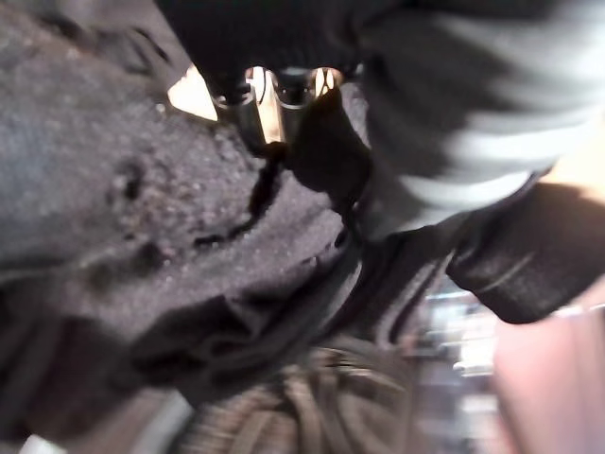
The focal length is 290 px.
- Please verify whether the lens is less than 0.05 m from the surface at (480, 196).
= No.
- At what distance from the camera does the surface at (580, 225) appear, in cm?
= 7.1
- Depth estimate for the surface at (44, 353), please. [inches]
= 3.9
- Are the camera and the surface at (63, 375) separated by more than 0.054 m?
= Yes.
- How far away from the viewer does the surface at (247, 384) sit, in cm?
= 13.5
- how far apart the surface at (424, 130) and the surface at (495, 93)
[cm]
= 1.9
